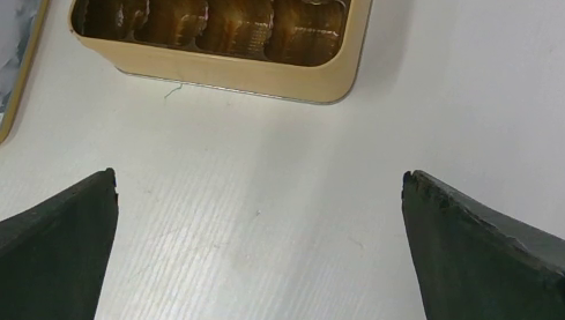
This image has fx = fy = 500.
<question>Measure the spot at column 368, row 227 to the spot at column 186, row 51, straight line. Measure in centimetres. Just the number.</question>
<answer>14.8</answer>
<question>distance camera the spot at column 498, row 17
Measure in centimetres. Just the number.</question>
<answer>31.1</answer>
<question>What's the range from the camera to the spot at column 206, row 112? Measure in centimetres. Just the number.</question>
<answer>33.7</answer>
